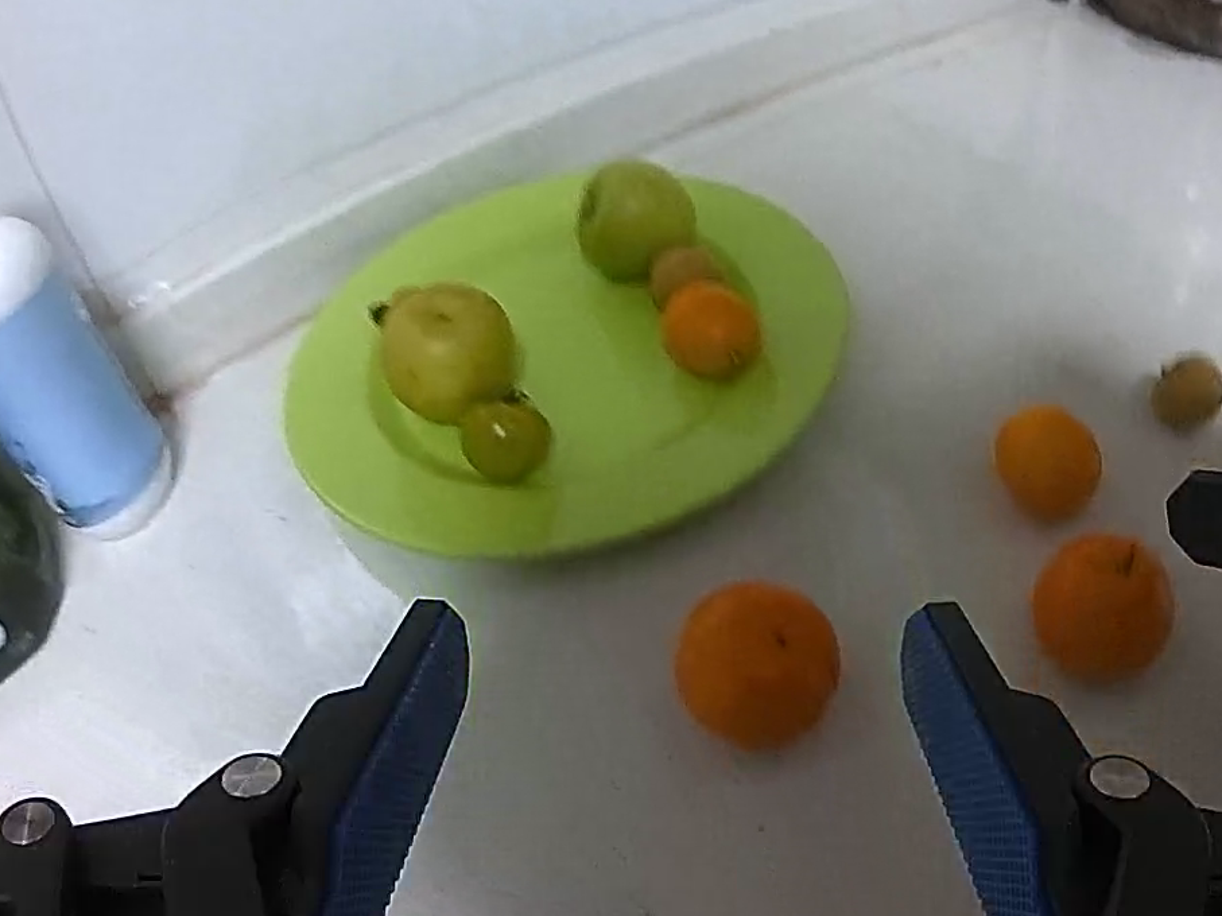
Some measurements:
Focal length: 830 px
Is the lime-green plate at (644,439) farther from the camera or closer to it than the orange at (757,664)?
farther
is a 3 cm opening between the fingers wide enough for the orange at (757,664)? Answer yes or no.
no
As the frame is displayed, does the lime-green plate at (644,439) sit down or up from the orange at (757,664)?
up
